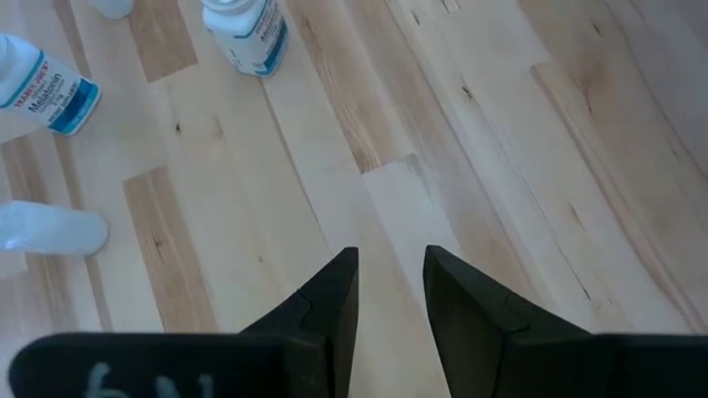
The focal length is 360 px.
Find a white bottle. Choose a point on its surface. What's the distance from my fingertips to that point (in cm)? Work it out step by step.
Where the fingertips would meet: pixel (392, 263), depth ≈ 10.9 cm
White bottle: pixel (48, 93), depth ≈ 25.6 cm
Ahead = object depth − fingertip depth = 25.6 − 10.9 = 14.7 cm
Right of the fingertips ≈ -23.5 cm
Down from the fingertips ≈ -9.7 cm
Distance = √(ahead² + right² + down²) = √(14.7² + (-23.5)² + (-9.7)²) = 29.4 cm
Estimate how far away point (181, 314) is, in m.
0.257
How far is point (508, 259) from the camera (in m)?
0.251
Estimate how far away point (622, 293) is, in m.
0.241
